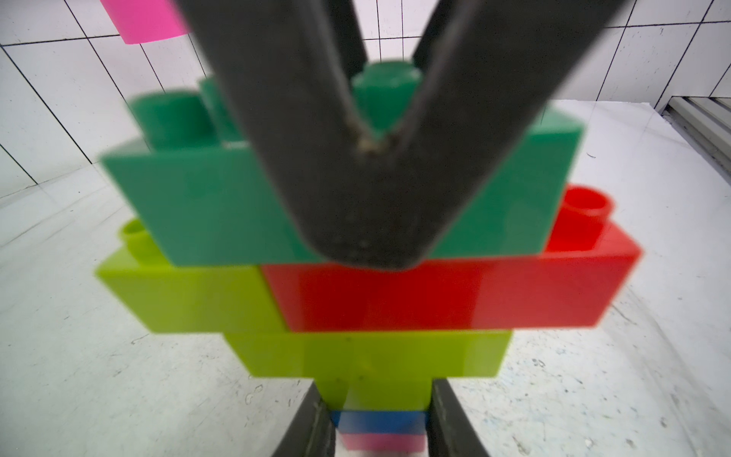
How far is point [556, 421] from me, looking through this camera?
Approximately 10.2 cm.
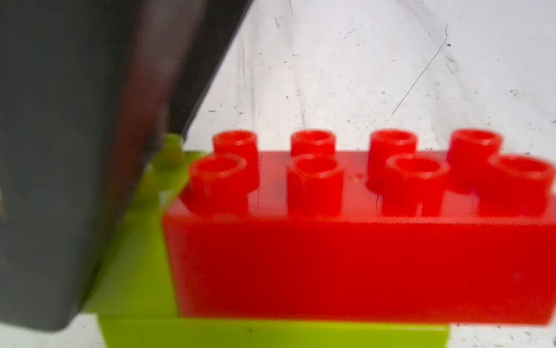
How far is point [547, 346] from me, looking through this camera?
Approximately 11.5 cm.
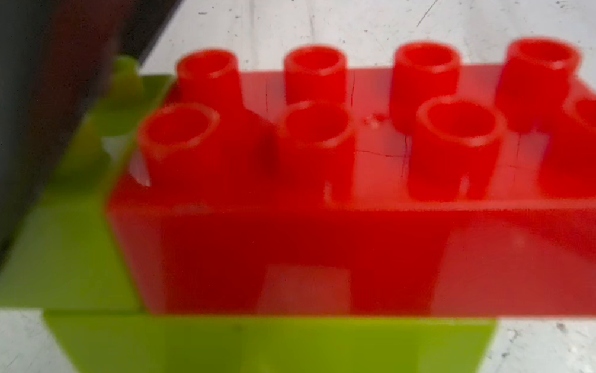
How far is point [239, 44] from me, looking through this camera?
Approximately 18.5 cm.
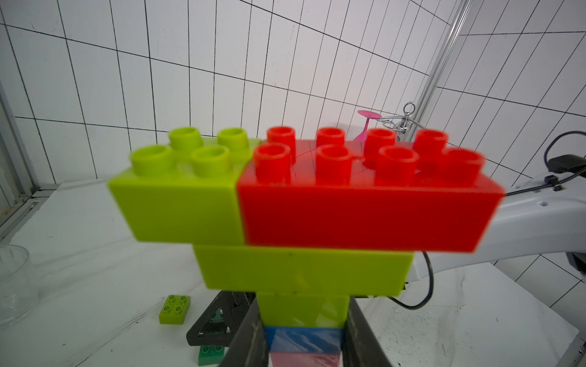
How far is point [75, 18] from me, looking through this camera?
Approximately 40.0 cm.
